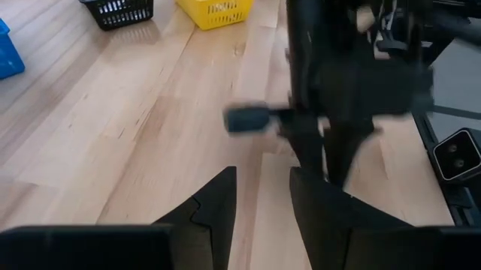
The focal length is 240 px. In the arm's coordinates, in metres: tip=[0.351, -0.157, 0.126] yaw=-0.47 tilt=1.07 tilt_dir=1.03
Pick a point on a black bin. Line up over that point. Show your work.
Black bin: pixel (116, 13)
Spot straight below the gripper: (236, 258)
Error right in the picture ≈ -0.198 m
Error up in the picture ≈ 0.331 m
Picture right, in the arm's axes = (cos(yaw), sin(yaw)) = (cos(-0.47), sin(-0.47)) = (0.892, -0.453)
Picture up, in the arm's axes = (-sin(yaw), cos(yaw)) = (0.453, 0.892)
Move = error right · picture right + error up · picture up = -0.198 · (0.892, -0.453) + 0.331 · (0.453, 0.892) = (-0.027, 0.385) m
Target = tip + move = (0.351, -0.157) + (-0.027, 0.385) = (0.324, 0.228) m
Length of the move = √((-0.027)² + 0.385²) = 0.386 m
Lined up already (within 0.02 m)? 0.386 ≥ 0.02, so no
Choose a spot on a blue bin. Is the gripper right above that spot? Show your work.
Blue bin: pixel (12, 67)
Spot straight below the gripper: (236, 258)
Error right in the picture ≈ -0.290 m
Error up in the picture ≈ 0.209 m
Picture right, in the arm's axes = (cos(yaw), sin(yaw)) = (cos(-0.47), sin(-0.47)) = (0.892, -0.453)
Picture up, in the arm's axes = (-sin(yaw), cos(yaw)) = (0.453, 0.892)
Move = error right · picture right + error up · picture up = -0.290 · (0.892, -0.453) + 0.209 · (0.453, 0.892) = (-0.164, 0.318) m
Target = tip + move = (0.351, -0.157) + (-0.164, 0.318) = (0.187, 0.161) m
Length of the move = √((-0.164)² + 0.318²) = 0.358 m
Lined up (within 0.02 m)? 0.358 ≥ 0.02, so no
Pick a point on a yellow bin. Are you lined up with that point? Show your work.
Yellow bin: pixel (214, 13)
Spot straight below the gripper: (236, 258)
Error right in the picture ≈ -0.046 m
Error up in the picture ≈ 0.341 m
Picture right, in the arm's axes = (cos(yaw), sin(yaw)) = (cos(-0.47), sin(-0.47)) = (0.892, -0.453)
Picture up, in the arm's axes = (-sin(yaw), cos(yaw)) = (0.453, 0.892)
Move = error right · picture right + error up · picture up = -0.046 · (0.892, -0.453) + 0.341 · (0.453, 0.892) = (0.113, 0.325) m
Target = tip + move = (0.351, -0.157) + (0.113, 0.325) = (0.464, 0.168) m
Length of the move = √(0.113² + 0.325²) = 0.344 m
Lined up (within 0.02 m)? 0.344 ≥ 0.02, so no
